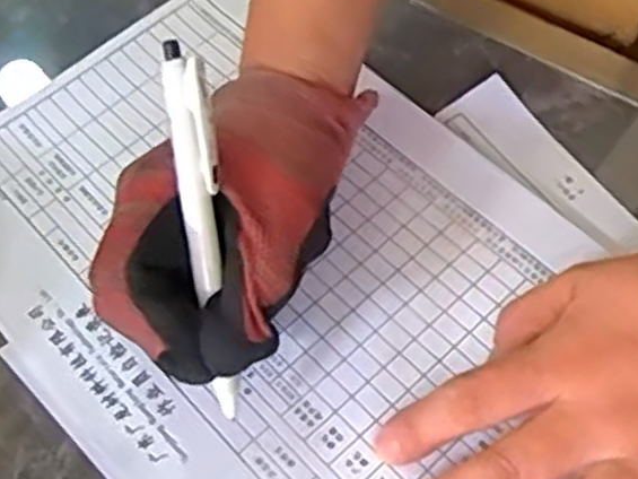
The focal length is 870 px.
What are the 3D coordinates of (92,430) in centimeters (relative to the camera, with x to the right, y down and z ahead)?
(-8.8, 7.4, 33.5)

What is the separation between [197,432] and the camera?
1.097ft

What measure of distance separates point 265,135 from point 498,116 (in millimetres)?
142

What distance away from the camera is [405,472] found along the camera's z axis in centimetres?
32.3

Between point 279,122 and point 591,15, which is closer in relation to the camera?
point 279,122

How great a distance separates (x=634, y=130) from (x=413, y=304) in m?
0.140

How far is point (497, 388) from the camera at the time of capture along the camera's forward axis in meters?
0.298

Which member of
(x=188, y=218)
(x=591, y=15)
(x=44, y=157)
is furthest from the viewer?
(x=591, y=15)

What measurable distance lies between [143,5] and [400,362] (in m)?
0.234

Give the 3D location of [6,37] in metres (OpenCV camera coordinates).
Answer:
(-0.165, -0.106, 0.453)

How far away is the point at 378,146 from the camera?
397 mm

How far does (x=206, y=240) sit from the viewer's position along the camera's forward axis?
30.0cm

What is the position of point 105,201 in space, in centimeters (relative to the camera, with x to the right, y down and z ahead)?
(-9.6, -1.7, 38.8)

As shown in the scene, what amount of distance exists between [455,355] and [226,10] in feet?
0.713

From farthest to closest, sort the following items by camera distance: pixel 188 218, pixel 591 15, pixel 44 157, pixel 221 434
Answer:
pixel 591 15 → pixel 44 157 → pixel 221 434 → pixel 188 218

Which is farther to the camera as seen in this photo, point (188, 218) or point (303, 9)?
point (303, 9)

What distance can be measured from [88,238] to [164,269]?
0.102m

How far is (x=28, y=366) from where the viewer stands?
1.158 feet

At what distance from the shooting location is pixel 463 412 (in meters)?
0.298

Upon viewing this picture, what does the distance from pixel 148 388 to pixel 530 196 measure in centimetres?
18.5

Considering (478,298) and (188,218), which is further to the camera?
(478,298)

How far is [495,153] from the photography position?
0.403 meters

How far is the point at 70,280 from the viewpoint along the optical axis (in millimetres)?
369
